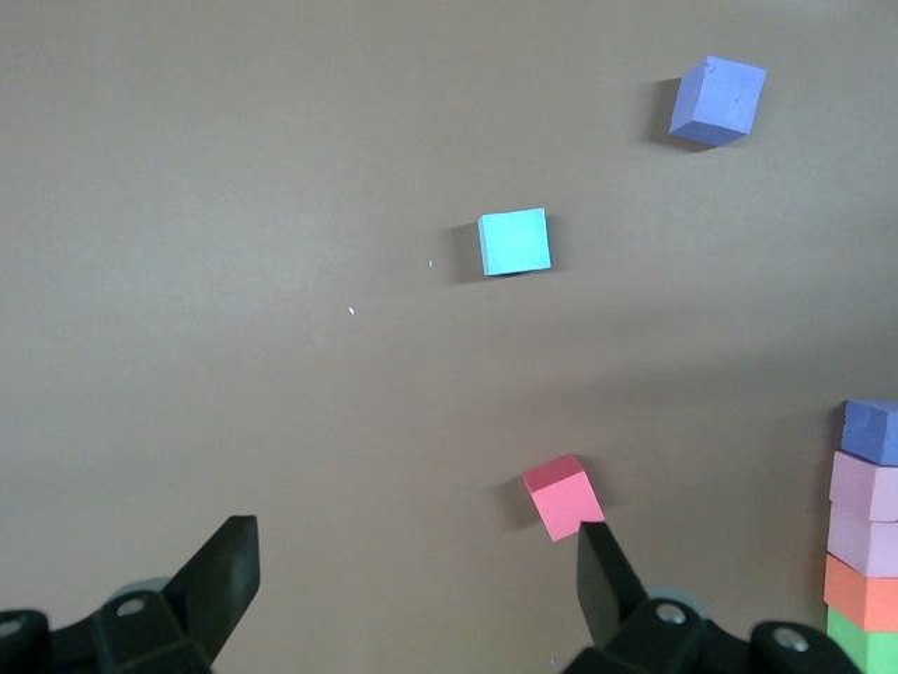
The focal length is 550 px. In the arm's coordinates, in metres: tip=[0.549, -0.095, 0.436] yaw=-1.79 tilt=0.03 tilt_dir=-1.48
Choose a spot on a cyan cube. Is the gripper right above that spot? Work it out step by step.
Cyan cube: at (514, 242)
Where the gripper would land: (433, 367)
Gap right in the picture ~ 0.082 m
Gap up in the picture ~ 0.131 m
Picture right, in the arm's axes = (cos(yaw), sin(yaw)) = (cos(-1.79), sin(-1.79)) = (-0.217, -0.976)
Picture up, in the arm's axes = (-sin(yaw), cos(yaw)) = (0.976, -0.217)
Move = gap right * picture right + gap up * picture up = 0.082 * (-0.217, -0.976) + 0.131 * (0.976, -0.217) = (0.110, -0.108) m
Goal = tip + move = (0.549, -0.095) + (0.110, -0.108) = (0.659, -0.203) m
Distance to move = sqrt(0.110**2 + (-0.108)**2) = 0.154 m
Lined up (within 0.02 m)? 0.154 >= 0.02, so no
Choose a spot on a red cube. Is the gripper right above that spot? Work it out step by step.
Red cube: at (564, 494)
Where the gripper would land: (433, 367)
Gap right in the picture ~ 0.135 m
Gap up in the picture ~ -0.130 m
Picture right, in the arm's axes = (cos(yaw), sin(yaw)) = (cos(-1.79), sin(-1.79)) = (-0.217, -0.976)
Picture up, in the arm's axes = (-sin(yaw), cos(yaw)) = (0.976, -0.217)
Move = gap right * picture right + gap up * picture up = 0.135 * (-0.217, -0.976) + (-0.130) * (0.976, -0.217) = (-0.156, -0.104) m
Goal = tip + move = (0.549, -0.095) + (-0.156, -0.104) = (0.393, -0.199) m
Distance to move = sqrt((-0.156)**2 + (-0.104)**2) = 0.187 m
Lined up (within 0.02 m)? 0.187 >= 0.02, so no
